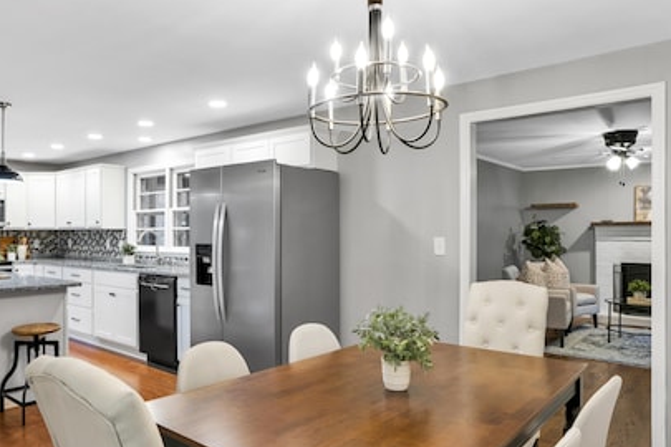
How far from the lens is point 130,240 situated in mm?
6241

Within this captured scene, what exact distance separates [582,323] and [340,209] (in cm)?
513

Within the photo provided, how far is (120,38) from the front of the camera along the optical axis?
275 centimetres

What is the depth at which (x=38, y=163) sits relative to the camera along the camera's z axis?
7076 mm

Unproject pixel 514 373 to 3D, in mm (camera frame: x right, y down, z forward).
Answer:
(694, 595, 2146)

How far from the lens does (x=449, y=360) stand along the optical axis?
235 cm

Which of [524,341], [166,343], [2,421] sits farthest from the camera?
[166,343]

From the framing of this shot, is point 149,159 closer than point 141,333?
No

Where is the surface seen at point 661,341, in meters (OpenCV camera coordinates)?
(1.78, 0.66, 3.09)

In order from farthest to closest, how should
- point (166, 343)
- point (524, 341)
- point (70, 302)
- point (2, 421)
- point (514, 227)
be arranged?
point (514, 227) → point (70, 302) → point (166, 343) → point (2, 421) → point (524, 341)

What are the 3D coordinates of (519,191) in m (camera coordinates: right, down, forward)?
(3.00, -0.52, 9.10)

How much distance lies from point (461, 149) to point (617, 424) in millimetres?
2123

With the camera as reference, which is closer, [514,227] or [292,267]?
[292,267]

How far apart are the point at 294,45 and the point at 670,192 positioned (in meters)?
2.21

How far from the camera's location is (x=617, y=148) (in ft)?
19.8

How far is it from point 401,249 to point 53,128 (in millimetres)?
3530

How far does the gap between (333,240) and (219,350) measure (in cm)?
222

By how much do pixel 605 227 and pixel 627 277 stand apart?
0.87 metres

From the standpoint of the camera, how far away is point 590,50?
321cm

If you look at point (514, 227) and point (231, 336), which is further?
point (514, 227)

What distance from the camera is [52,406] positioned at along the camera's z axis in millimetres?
1077

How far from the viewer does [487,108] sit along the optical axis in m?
3.68

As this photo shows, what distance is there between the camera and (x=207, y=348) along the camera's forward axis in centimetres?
206
